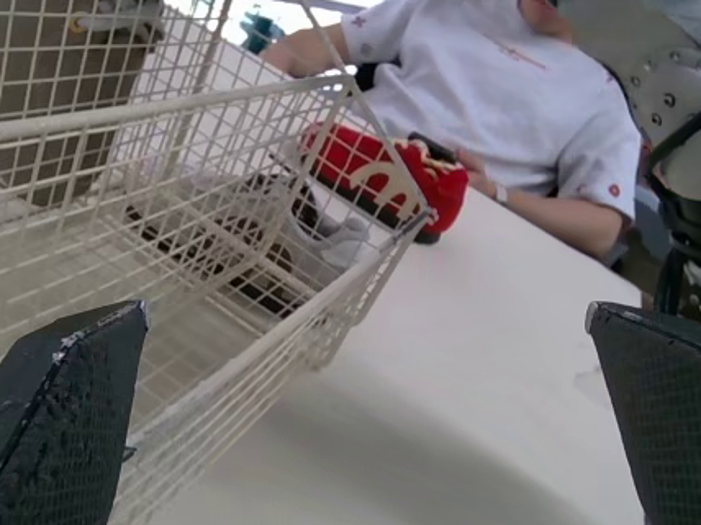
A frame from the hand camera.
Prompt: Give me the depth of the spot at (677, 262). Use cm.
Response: approximately 31.5 cm

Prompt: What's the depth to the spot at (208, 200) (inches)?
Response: approximately 14.9 in

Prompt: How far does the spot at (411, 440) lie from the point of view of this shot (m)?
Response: approximately 0.356 m

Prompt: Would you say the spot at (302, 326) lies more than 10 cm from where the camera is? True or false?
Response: true

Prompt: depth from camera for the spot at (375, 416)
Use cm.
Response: approximately 36.0 cm

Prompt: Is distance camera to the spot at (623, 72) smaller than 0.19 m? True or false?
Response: false

